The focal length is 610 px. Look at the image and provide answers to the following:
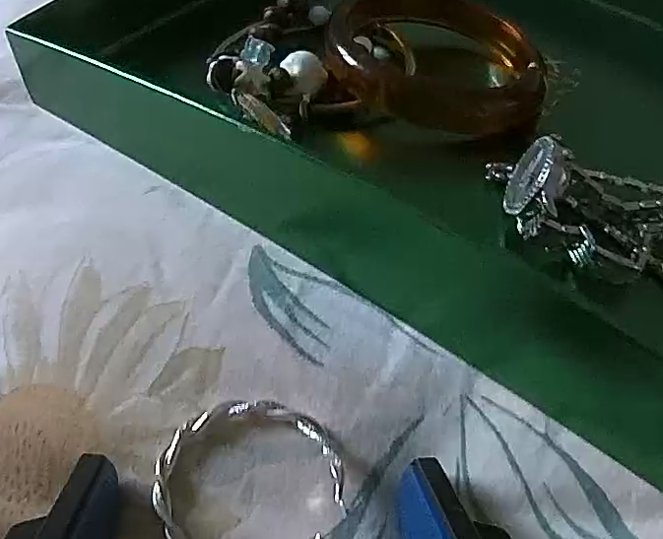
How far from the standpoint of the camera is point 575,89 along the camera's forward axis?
8.09 inches

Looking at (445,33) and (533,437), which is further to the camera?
(445,33)

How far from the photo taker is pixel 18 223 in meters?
0.160

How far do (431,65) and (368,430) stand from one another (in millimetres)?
138

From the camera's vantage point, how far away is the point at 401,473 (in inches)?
4.48

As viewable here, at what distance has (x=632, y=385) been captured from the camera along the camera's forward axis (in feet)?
0.328

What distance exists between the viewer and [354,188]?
0.402 ft

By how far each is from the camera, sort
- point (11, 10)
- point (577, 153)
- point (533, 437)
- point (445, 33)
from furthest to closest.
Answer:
point (11, 10)
point (445, 33)
point (577, 153)
point (533, 437)

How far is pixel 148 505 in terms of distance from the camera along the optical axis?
108 millimetres

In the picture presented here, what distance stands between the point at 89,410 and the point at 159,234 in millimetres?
53

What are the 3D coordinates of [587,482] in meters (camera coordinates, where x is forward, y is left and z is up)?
(0.110, -0.053, -0.041)

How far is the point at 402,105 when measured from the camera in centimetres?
17.8

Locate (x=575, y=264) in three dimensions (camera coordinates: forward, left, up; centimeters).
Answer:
(14.6, -6.2, 0.2)

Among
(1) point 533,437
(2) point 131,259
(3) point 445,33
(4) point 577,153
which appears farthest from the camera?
(3) point 445,33

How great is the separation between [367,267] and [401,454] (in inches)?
1.64

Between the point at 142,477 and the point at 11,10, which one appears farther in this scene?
the point at 11,10

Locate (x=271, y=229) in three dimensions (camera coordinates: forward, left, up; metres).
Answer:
(0.150, 0.015, 0.010)

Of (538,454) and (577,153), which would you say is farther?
(577,153)

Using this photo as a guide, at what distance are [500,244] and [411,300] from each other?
35 mm

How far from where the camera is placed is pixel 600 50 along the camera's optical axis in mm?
227

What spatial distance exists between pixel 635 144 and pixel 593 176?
3.8 cm

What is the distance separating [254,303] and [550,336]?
0.067 metres

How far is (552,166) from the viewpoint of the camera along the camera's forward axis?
0.468ft
